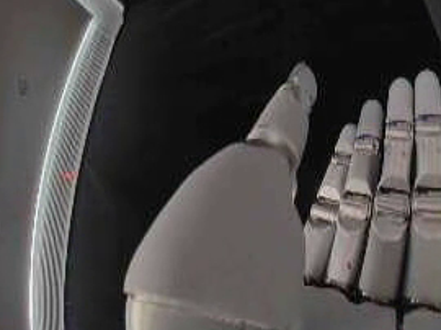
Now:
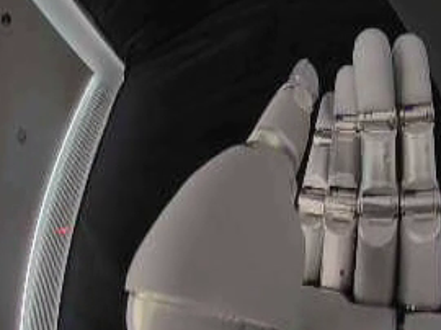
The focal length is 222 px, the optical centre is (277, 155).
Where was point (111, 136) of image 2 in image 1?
[113, 78]
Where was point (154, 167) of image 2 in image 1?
[157, 106]
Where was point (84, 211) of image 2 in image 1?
[88, 155]
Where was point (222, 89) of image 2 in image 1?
[225, 26]
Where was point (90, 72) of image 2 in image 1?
[89, 16]
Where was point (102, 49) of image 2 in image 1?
out of view
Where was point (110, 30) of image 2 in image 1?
out of view
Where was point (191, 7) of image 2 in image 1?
out of view
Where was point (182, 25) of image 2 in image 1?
out of view
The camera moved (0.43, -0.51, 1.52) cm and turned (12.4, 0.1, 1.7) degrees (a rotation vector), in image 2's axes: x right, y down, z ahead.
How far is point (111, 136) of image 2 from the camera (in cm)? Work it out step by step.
Match in image 1: (113, 78)
Lens distortion: too large to triangulate
Estimated depth ≈ 112.3 cm
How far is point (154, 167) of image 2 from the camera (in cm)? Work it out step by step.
Match in image 1: (157, 106)
Lens distortion: too large to triangulate
Estimated depth ≈ 85.5 cm
